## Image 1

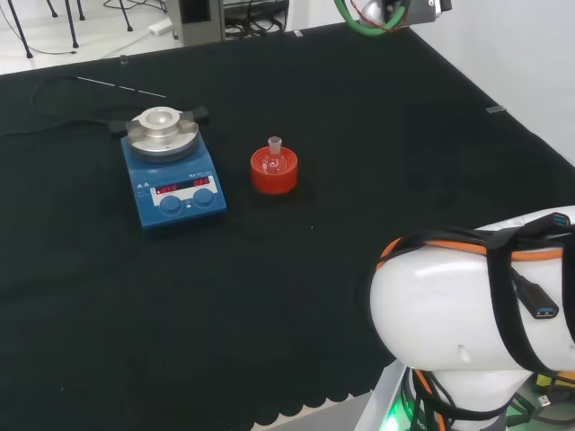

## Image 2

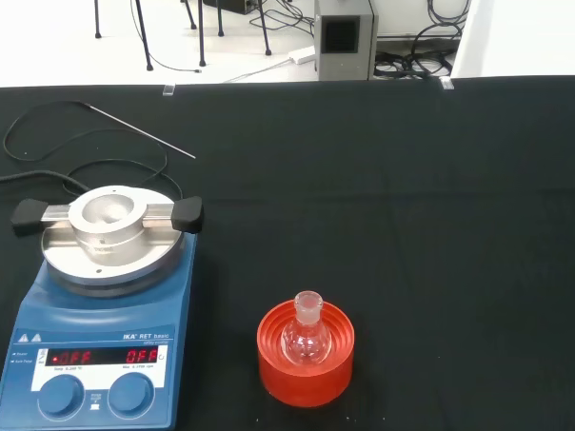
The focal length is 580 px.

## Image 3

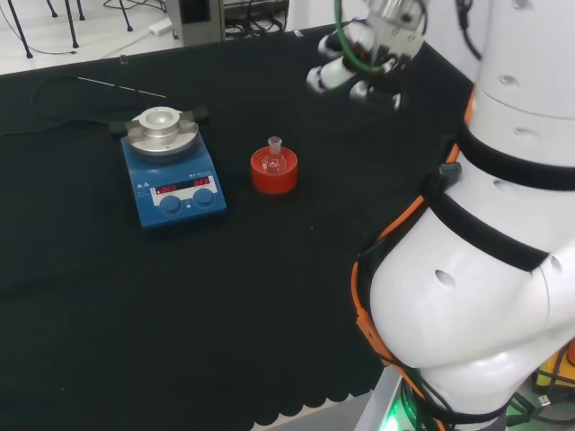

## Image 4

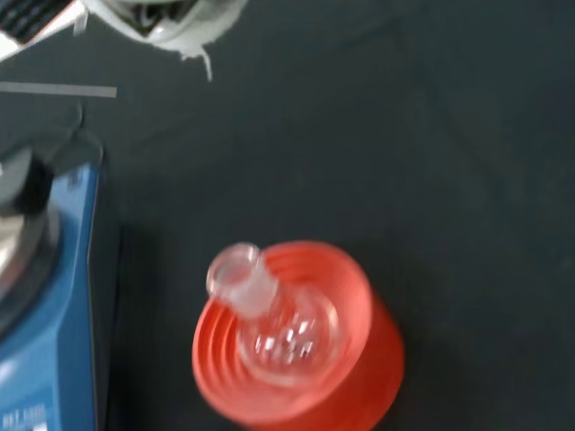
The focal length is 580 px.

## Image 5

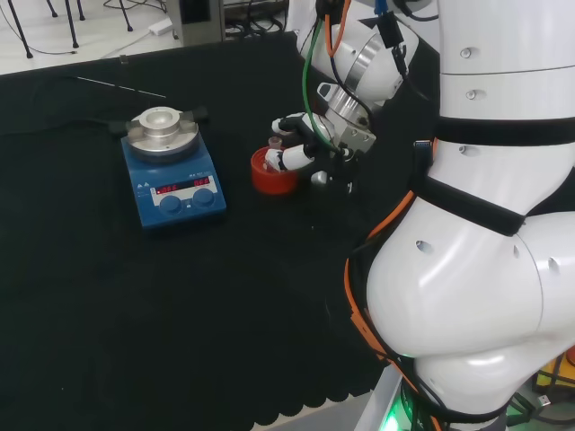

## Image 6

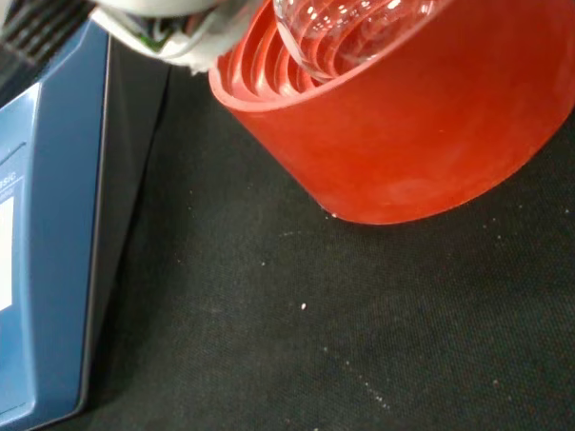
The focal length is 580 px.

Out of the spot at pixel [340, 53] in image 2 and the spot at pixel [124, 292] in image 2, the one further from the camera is the spot at pixel [340, 53] in image 2.
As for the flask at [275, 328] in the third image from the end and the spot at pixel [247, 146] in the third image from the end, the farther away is the spot at pixel [247, 146] in the third image from the end.
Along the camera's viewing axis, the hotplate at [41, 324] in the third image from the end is 13.0 inches out.
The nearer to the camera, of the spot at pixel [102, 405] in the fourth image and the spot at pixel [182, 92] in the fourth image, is the spot at pixel [102, 405] in the fourth image.
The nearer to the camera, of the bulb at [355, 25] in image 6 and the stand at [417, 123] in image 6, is the stand.
